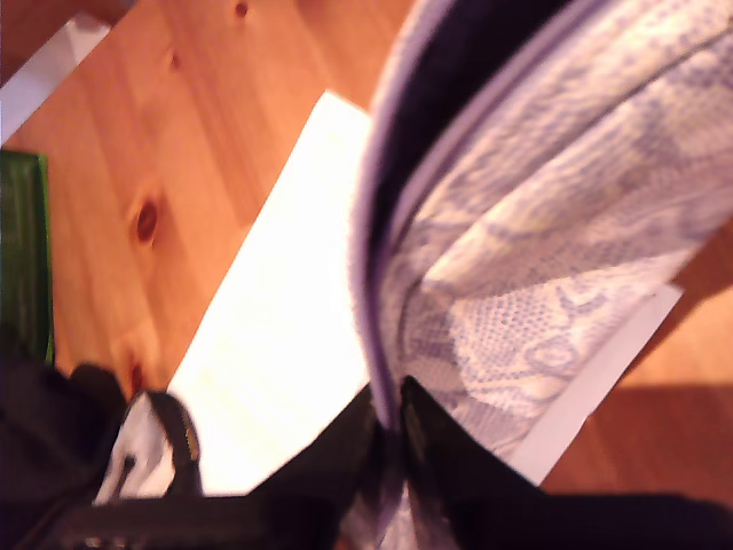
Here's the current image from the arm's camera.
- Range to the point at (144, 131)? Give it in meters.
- 0.369 m
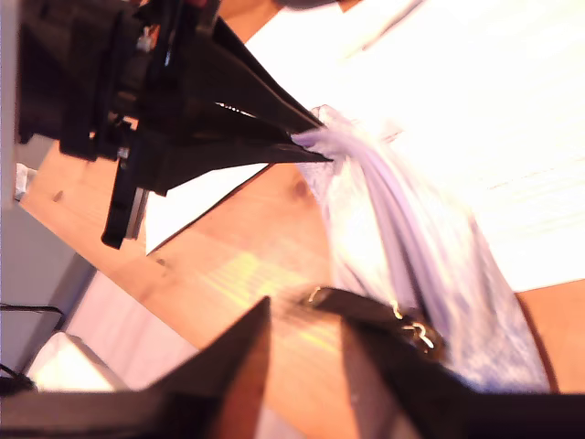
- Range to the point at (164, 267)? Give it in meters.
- 0.421 m
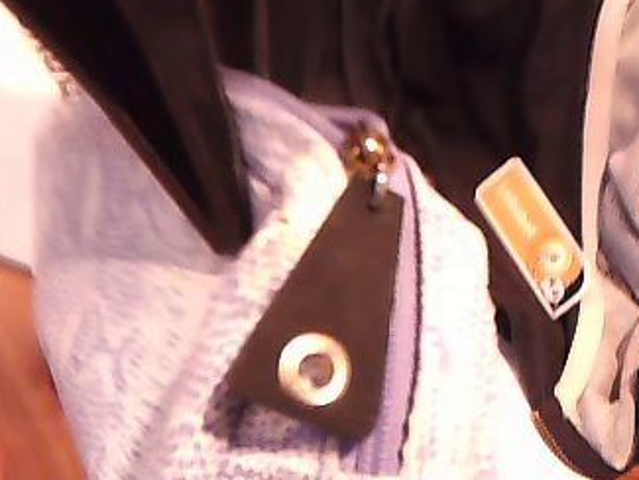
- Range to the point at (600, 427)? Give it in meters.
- 0.446 m
